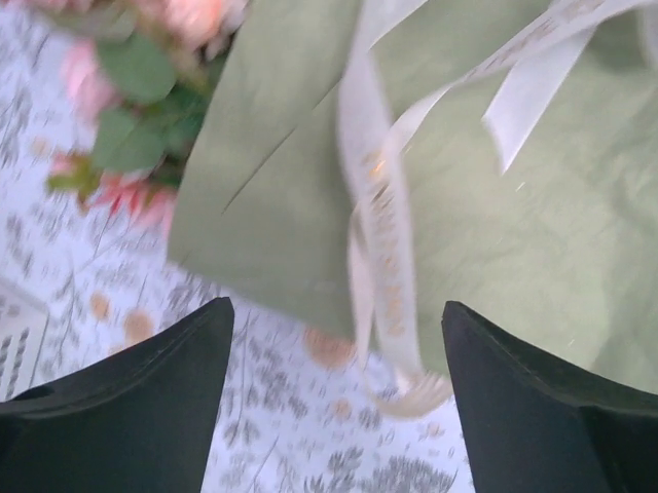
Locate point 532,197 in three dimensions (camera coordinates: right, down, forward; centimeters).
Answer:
(10.2, -2.4, 21.7)

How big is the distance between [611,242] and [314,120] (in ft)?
0.519

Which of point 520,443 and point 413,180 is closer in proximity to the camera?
point 520,443

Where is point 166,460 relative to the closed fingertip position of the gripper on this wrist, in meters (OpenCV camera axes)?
(-0.038, 0.025, -0.055)

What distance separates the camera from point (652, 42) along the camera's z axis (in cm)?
18.3

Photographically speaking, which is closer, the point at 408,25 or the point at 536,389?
the point at 536,389

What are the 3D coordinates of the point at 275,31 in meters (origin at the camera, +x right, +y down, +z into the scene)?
(-0.025, -0.101, 0.209)

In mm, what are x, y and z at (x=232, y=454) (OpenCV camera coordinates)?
(-77, 168, 357)

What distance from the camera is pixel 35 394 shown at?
0.242 feet

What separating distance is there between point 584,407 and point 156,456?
0.079 metres

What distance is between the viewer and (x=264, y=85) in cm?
21.4

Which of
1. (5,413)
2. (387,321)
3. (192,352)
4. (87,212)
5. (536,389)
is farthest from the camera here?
(87,212)

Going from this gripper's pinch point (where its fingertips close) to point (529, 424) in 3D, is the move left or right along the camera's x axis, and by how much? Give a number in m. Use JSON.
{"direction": "right", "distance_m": 0.033}

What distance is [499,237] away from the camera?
22.3 cm

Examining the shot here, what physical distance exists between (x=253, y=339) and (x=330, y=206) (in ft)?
0.481

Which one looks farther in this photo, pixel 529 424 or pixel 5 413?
pixel 529 424

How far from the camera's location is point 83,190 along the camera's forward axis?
0.258m

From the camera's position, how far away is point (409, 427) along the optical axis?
30.7cm

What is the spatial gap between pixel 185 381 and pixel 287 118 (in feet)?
0.485

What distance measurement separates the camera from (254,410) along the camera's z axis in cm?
34.2

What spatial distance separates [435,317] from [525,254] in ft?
0.188

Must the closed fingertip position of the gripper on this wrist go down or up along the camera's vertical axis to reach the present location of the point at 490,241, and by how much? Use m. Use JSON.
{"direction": "up", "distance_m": 0.023}

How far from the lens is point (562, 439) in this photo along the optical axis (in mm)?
67

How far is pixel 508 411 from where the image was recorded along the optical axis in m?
0.090

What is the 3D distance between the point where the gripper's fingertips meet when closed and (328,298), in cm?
10.3

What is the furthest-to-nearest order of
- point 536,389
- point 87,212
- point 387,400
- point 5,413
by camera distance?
point 87,212, point 387,400, point 536,389, point 5,413

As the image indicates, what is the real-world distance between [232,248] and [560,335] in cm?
18.3
